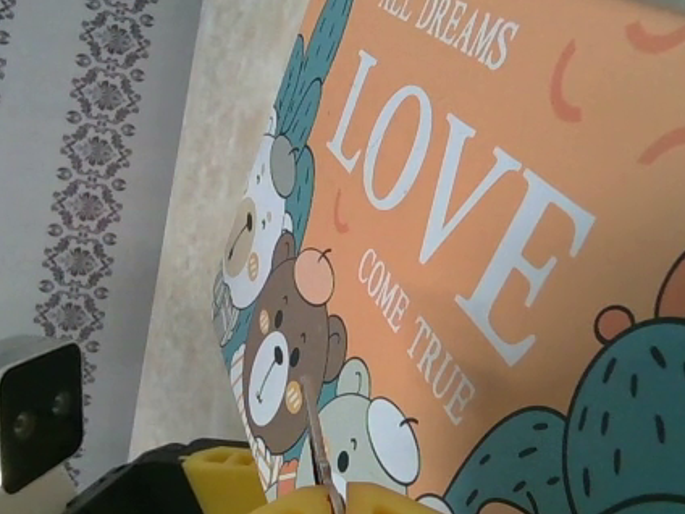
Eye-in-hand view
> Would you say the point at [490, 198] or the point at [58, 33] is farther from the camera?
The point at [58, 33]
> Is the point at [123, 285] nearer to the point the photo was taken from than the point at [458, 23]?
No
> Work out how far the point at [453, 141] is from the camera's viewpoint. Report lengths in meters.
0.111 metres
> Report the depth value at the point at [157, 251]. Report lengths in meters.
0.708 metres
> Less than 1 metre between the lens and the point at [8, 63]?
Yes
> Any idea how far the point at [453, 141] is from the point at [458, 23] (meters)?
0.022 metres
